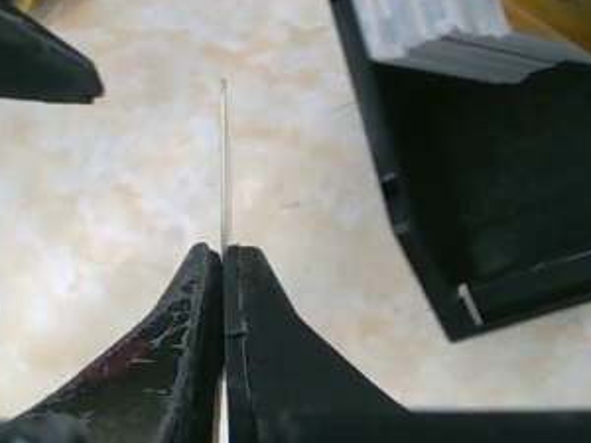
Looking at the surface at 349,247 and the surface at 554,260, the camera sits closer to the surface at 554,260.
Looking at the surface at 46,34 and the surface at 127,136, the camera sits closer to the surface at 46,34.
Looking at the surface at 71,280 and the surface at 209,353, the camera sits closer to the surface at 209,353.
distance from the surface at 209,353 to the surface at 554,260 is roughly 0.261 m
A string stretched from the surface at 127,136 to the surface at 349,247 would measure 0.145 m.
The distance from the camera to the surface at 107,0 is 0.495 m.
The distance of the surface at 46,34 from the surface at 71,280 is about 0.270 m.
